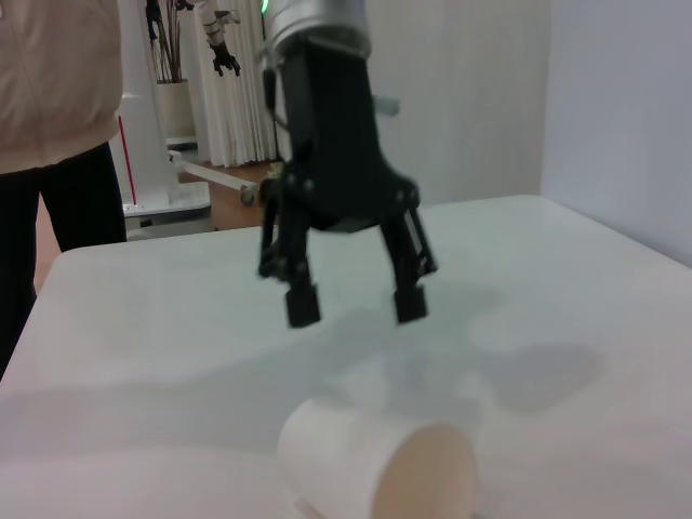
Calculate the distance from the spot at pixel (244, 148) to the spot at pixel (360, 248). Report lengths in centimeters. 286.4 centimeters
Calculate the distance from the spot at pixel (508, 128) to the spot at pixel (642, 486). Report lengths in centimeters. 89.1 centimeters
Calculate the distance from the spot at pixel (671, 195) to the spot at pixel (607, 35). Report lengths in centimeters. 17.7 centimeters
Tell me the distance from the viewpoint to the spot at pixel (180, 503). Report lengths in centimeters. 35.7 centimeters
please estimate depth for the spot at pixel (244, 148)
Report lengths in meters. 3.451 meters
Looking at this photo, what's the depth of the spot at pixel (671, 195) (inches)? 24.4 inches
